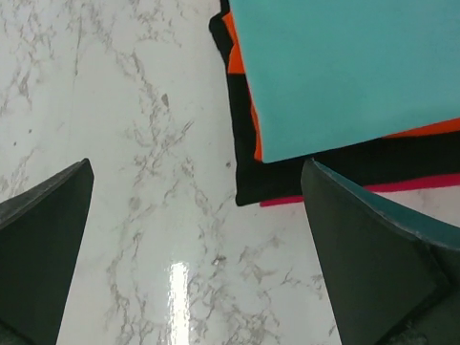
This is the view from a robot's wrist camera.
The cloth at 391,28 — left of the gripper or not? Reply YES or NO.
NO.
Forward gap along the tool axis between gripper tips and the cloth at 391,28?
12.4 centimetres along the approach axis.
